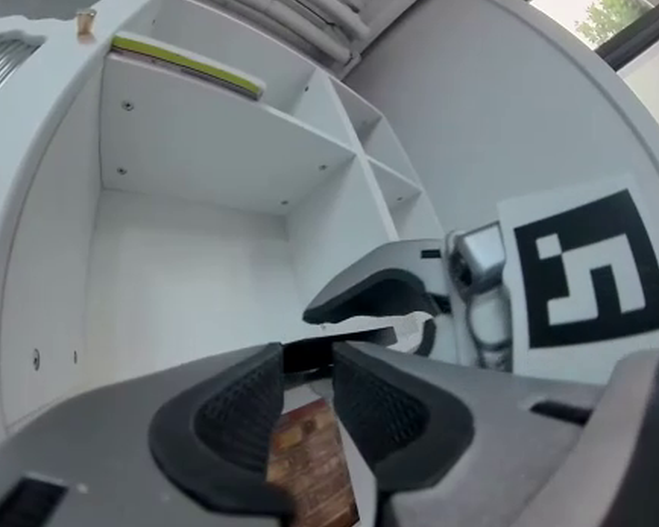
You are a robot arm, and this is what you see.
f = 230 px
> Compare the depth of the spot at (296,239) and the yellow-green book. Which is farther? If something is missing from the image, reply none.
the spot at (296,239)
> Does the spot at (438,178) lie farther from the camera than the spot at (394,204)? Yes or no?
yes
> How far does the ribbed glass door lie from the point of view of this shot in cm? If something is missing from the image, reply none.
none
